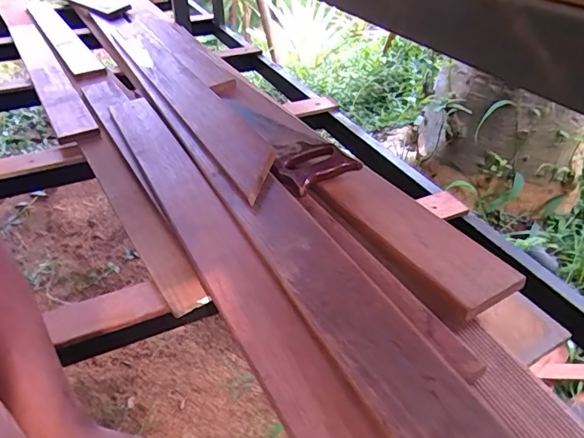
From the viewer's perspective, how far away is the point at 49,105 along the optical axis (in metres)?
1.094

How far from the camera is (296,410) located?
454 millimetres

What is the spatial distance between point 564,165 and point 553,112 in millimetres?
238

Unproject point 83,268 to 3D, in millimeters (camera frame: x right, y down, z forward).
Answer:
(-813, 193, 1777)

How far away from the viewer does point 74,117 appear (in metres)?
1.030

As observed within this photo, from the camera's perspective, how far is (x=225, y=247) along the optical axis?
651 millimetres

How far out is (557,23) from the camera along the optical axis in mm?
302

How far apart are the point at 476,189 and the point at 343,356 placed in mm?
1362

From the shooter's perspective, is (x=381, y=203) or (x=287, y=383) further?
(x=381, y=203)

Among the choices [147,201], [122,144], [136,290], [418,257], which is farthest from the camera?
[122,144]

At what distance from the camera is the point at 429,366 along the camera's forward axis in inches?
17.25

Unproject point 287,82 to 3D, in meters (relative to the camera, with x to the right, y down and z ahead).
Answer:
(-0.014, -0.400, 1.334)

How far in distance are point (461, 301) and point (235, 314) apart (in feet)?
0.856

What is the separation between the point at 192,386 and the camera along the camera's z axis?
1.376 meters

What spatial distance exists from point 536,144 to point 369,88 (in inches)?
56.10

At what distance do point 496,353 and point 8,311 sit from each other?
1.603 ft

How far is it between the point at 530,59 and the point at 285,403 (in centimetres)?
37.5

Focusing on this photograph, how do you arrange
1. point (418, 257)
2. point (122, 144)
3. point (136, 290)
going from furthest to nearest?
1. point (122, 144)
2. point (136, 290)
3. point (418, 257)

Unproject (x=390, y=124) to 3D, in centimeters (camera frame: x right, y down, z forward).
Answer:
(51.1, -48.7, 234.8)

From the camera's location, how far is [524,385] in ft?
1.508

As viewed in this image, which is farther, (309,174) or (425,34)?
(309,174)

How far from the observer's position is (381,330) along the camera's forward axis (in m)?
0.479
